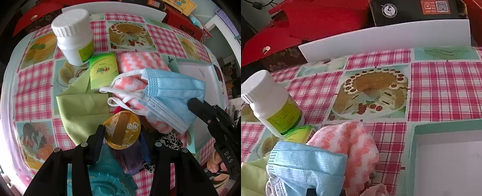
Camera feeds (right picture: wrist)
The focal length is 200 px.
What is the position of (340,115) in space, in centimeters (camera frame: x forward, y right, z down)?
(28.2, -3.0, 2.5)

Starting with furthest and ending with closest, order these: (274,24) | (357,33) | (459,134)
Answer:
(274,24) → (357,33) → (459,134)

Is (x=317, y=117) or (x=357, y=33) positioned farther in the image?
(x=357, y=33)

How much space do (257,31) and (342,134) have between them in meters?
0.857

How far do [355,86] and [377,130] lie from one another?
0.103m

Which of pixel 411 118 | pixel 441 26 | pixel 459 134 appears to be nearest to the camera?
pixel 459 134

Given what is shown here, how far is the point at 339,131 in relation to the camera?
0.190 metres

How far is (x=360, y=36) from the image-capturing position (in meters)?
0.424

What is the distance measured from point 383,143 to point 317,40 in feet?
1.131

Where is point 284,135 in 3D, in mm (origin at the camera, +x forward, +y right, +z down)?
(271, -113, 53)

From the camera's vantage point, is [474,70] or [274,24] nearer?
[474,70]

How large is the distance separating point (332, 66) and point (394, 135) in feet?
0.708

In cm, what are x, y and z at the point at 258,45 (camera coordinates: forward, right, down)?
(60.1, -34.2, -19.9)

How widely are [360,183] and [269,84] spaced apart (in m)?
0.167

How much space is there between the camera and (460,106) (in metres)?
0.228

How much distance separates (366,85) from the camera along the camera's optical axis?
31.4 centimetres

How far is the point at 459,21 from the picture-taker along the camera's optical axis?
1.110 feet

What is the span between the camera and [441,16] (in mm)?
357

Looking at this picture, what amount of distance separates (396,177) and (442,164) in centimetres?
4.9

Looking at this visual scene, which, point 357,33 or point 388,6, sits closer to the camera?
point 388,6

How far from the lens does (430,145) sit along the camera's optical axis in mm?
196

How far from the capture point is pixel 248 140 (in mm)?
308

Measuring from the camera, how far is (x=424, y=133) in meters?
0.191
